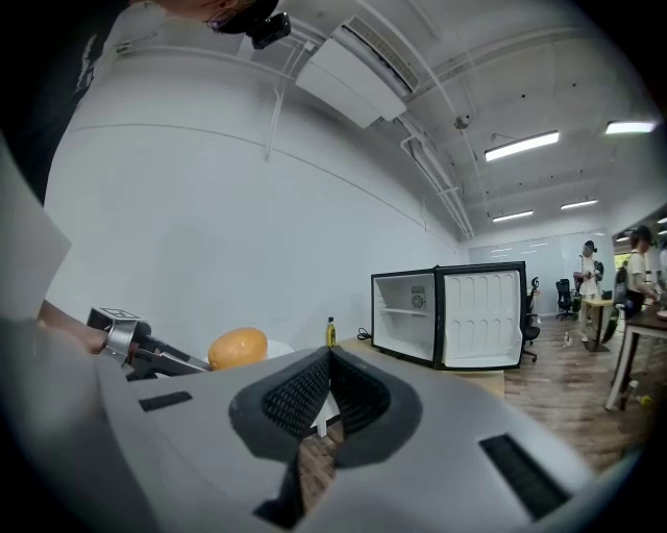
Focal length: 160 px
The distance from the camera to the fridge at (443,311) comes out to 54.6cm.
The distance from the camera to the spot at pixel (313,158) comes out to 109.8cm.
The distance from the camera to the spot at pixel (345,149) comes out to 135.3cm.
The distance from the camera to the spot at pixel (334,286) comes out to 109.8cm.
